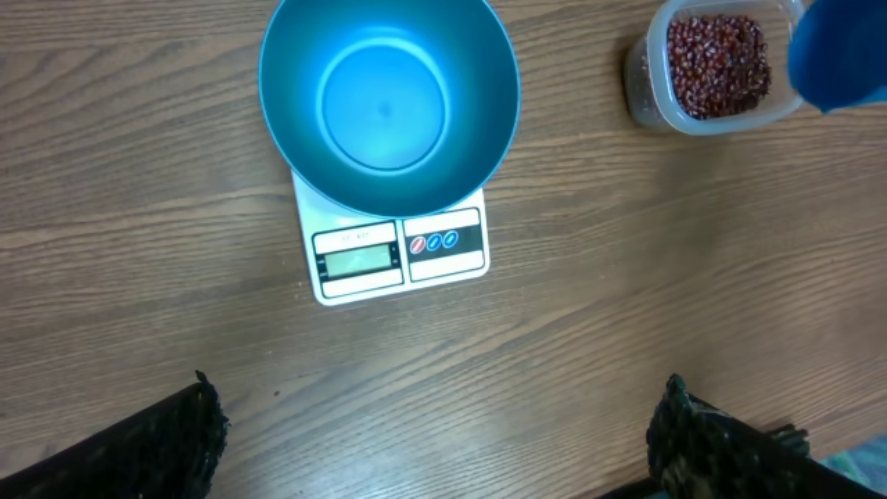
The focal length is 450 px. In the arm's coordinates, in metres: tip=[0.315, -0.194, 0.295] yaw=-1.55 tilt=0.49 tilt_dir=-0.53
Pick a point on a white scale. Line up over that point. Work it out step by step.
White scale: pixel (377, 257)
Spot straight below the gripper: (350, 275)
Offset right in the image ~ 0.021 m
Offset up in the image ~ 0.016 m
Image right, in the arm's axes = (cos(yaw), sin(yaw)) = (cos(-1.55), sin(-1.55)) = (0.021, -1.000)
Image up, in the arm's axes = (-sin(yaw), cos(yaw)) = (1.000, 0.021)
Move = offset right * image right + offset up * image up = 0.021 * (0.021, -1.000) + 0.016 * (1.000, 0.021) = (0.016, -0.021) m
Target = tip + move = (0.315, -0.194) + (0.016, -0.021) = (0.331, -0.215) m
Distance to move = sqrt(0.016**2 + (-0.021)**2) = 0.026 m
Already lined up (within 0.02 m)? 0.026 >= 0.02, so no
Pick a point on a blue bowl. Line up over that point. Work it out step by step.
Blue bowl: pixel (390, 75)
Spot straight below the gripper: (350, 275)
Offset right in the image ~ 0.028 m
Offset up in the image ~ 0.157 m
Image right, in the arm's axes = (cos(yaw), sin(yaw)) = (cos(-1.55), sin(-1.55)) = (0.021, -1.000)
Image up, in the arm's axes = (-sin(yaw), cos(yaw)) = (1.000, 0.021)
Move = offset right * image right + offset up * image up = 0.028 * (0.021, -1.000) + 0.157 * (1.000, 0.021) = (0.158, -0.025) m
Target = tip + move = (0.315, -0.194) + (0.158, -0.025) = (0.473, -0.219) m
Distance to move = sqrt(0.158**2 + (-0.025)**2) = 0.160 m
Already lined up (within 0.02 m)? 0.160 >= 0.02, so no
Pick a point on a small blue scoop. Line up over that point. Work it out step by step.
Small blue scoop: pixel (839, 42)
Spot straight below the gripper: (350, 275)
Offset right in the image ~ 0.322 m
Offset up in the image ~ 0.170 m
Image right, in the arm's axes = (cos(yaw), sin(yaw)) = (cos(-1.55), sin(-1.55)) = (0.021, -1.000)
Image up, in the arm's axes = (-sin(yaw), cos(yaw)) = (1.000, 0.021)
Move = offset right * image right + offset up * image up = 0.322 * (0.021, -1.000) + 0.170 * (1.000, 0.021) = (0.177, -0.318) m
Target = tip + move = (0.315, -0.194) + (0.177, -0.318) = (0.492, -0.512) m
Distance to move = sqrt(0.177**2 + (-0.318)**2) = 0.364 m
Already lined up (within 0.02 m)? 0.364 >= 0.02, so no
